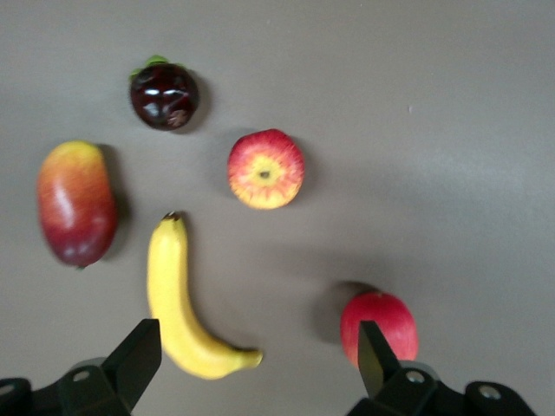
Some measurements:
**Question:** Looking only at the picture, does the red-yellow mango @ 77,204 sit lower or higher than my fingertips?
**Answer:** Higher

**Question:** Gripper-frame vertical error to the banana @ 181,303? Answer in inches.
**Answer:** Down 1.8 in

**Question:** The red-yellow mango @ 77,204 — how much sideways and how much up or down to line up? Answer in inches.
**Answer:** Left 6.8 in / up 2.2 in

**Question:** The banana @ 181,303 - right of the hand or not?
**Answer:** No

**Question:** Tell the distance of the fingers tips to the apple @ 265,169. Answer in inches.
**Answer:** 6.0 in

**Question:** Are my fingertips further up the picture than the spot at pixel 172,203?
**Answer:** No

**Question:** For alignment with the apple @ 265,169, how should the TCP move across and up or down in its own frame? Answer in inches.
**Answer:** Left 0.1 in / up 3.4 in

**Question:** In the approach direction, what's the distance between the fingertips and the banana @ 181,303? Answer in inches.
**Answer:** 6.8 in

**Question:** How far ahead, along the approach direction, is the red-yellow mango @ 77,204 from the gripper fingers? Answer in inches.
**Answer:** 5.5 in

